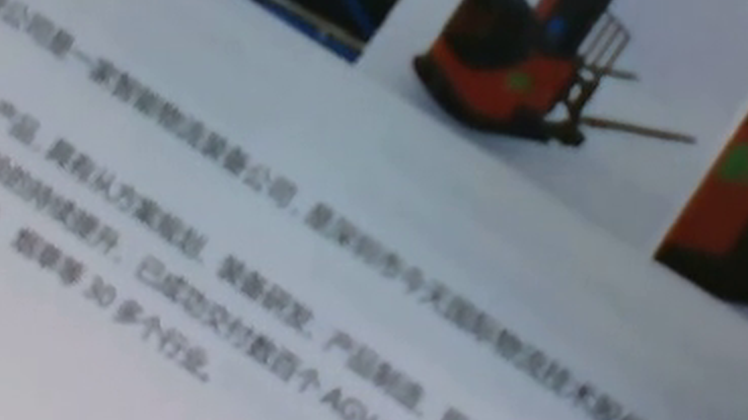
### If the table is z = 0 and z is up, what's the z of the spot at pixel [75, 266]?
Its height is 0.000 m.

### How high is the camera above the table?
It's 0.136 m up.

